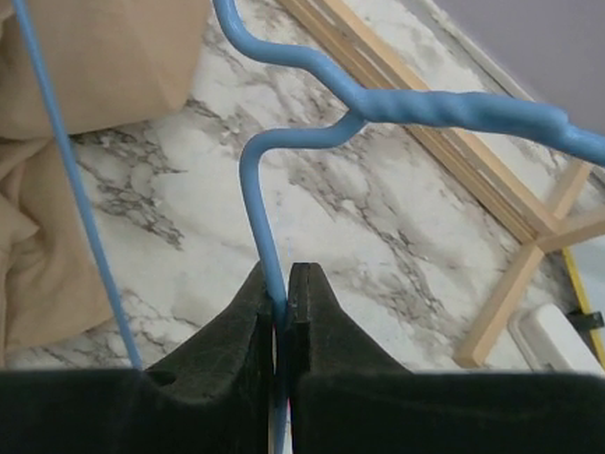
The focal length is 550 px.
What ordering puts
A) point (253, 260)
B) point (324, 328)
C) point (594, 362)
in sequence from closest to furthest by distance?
point (324, 328) → point (253, 260) → point (594, 362)

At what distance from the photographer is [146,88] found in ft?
1.187

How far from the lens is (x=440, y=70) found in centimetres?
51.6

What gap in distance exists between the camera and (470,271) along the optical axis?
0.463 meters

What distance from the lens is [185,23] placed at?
39.7 cm

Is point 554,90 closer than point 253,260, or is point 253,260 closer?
point 253,260

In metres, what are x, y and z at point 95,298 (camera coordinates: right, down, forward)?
(-0.124, 0.042, 0.333)

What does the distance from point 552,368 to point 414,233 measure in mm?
154

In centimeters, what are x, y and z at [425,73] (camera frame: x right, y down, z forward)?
(11.5, -14.4, 50.8)

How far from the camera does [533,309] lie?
0.441 m

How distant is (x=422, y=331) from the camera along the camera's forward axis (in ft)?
1.414

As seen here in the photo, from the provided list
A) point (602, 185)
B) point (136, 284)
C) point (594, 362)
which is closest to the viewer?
point (136, 284)

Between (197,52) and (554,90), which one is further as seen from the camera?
(554,90)

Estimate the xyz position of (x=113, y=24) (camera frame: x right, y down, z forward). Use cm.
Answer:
(-11.7, -12.6, 33.7)

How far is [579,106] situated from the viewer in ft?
1.767

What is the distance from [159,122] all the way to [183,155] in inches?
1.20

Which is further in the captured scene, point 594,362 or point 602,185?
point 602,185

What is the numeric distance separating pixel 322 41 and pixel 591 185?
1.028 ft

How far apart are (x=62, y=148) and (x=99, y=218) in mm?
52

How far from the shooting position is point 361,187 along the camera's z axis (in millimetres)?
447

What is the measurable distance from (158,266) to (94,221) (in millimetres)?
51

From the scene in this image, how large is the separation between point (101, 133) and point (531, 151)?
1.288 feet

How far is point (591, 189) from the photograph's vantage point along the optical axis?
1.798ft
